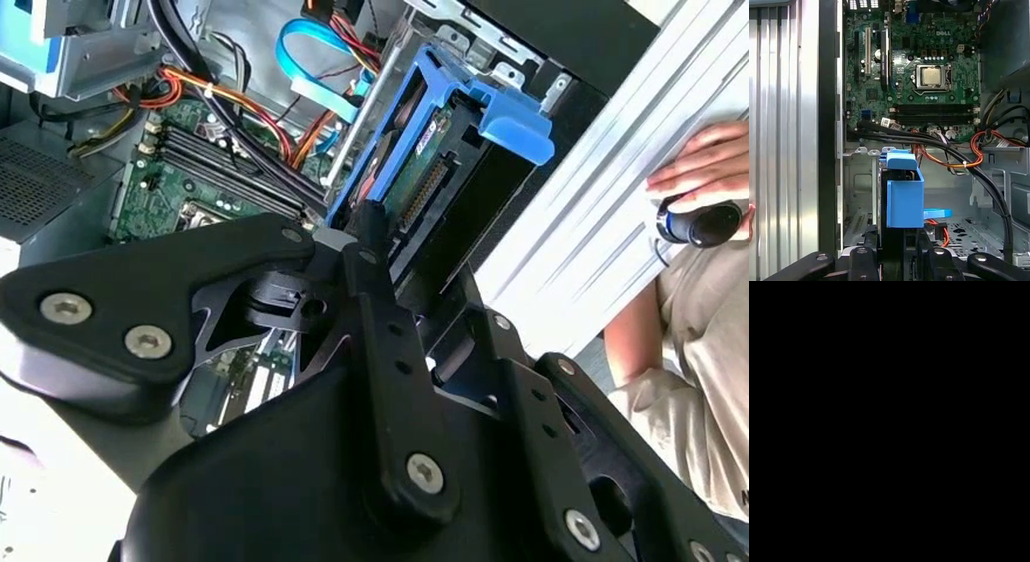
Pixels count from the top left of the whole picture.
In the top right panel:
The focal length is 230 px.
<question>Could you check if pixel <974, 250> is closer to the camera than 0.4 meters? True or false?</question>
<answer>true</answer>
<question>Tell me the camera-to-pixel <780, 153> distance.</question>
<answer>Approximately 0.435 meters.</answer>
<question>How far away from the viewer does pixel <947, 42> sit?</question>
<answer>That's 0.431 meters.</answer>
